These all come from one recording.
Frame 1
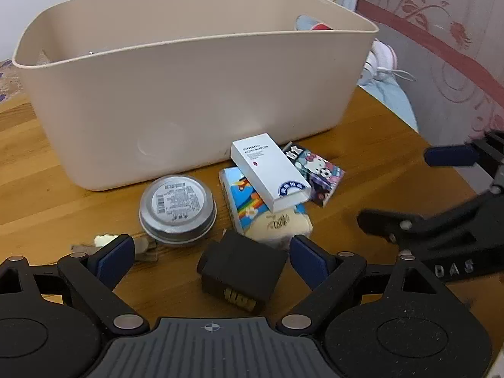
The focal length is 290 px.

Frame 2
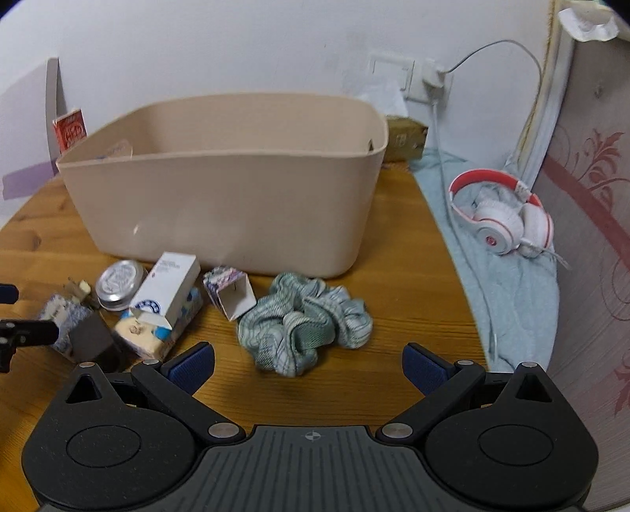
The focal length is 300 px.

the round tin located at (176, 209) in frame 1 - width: 5.3cm
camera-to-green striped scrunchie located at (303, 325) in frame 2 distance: 16.7cm
